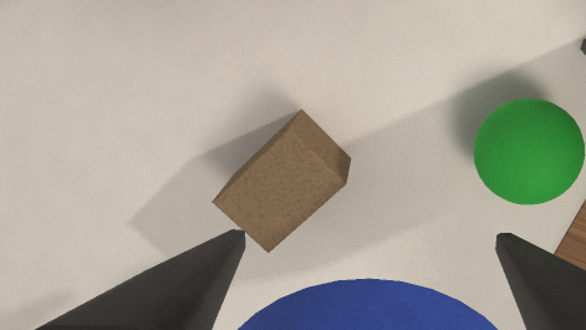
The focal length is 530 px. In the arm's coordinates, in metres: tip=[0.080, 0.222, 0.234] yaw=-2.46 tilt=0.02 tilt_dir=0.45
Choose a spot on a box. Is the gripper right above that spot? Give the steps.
Box: at (285, 182)
Going straight down, the gripper lands at: (376, 123)
Error right in the picture ≈ -0.047 m
Error up in the picture ≈ -0.020 m
Picture right, in the arm's axes = (cos(yaw), sin(yaw)) = (cos(-2.46), sin(-2.46)) = (-0.777, -0.630)
Picture up, in the arm's axes = (-sin(yaw), cos(yaw)) = (0.630, -0.777)
Move = error right × picture right + error up × picture up = -0.047 × (-0.777, -0.630) + (-0.020) × (0.630, -0.777) = (0.024, 0.045) m
Target = tip + move = (0.080, 0.222) + (0.024, 0.045) = (0.104, 0.267) m
Length of the move = √(0.024² + 0.045²) = 0.051 m
Lined up (within 0.02 m)? 0.051 ≥ 0.02, so no
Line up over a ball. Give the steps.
Ball: at (529, 151)
Going straight down, the gripper lands at: (376, 123)
Error right in the picture ≈ 0.075 m
Error up in the picture ≈ 0.001 m
Picture right, in the arm's axes = (cos(yaw), sin(yaw)) = (cos(-2.46), sin(-2.46)) = (-0.777, -0.630)
Picture up, in the arm's axes = (-sin(yaw), cos(yaw)) = (0.630, -0.777)
Move = error right × picture right + error up × picture up = 0.075 × (-0.777, -0.630) + 0.001 × (0.630, -0.777) = (-0.058, -0.048) m
Target = tip + move = (0.080, 0.222) + (-0.058, -0.048) = (0.022, 0.174) m
Length of the move = √((-0.058)² + (-0.048)²) = 0.075 m
Lined up to begin with (within 0.02 m)? 0.075 ≥ 0.02, so no
